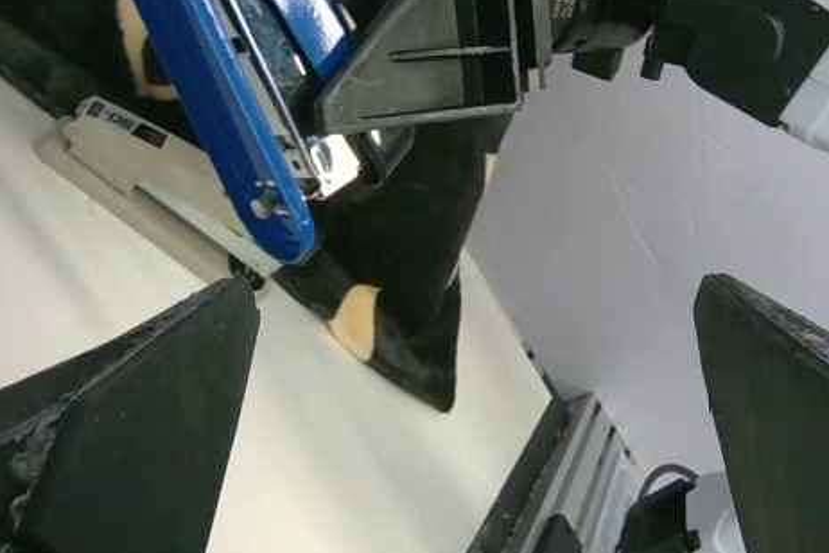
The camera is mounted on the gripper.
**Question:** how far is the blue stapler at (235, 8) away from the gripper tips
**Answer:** about 5.5 in

